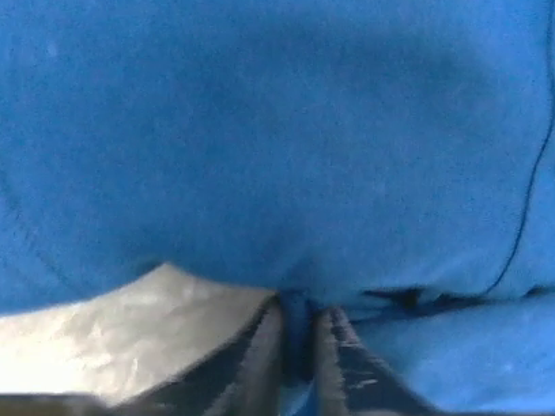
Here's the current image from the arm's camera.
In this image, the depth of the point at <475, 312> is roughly 15 centimeters.
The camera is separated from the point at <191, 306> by 15 centimeters.
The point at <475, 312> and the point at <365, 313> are 3 centimeters apart.
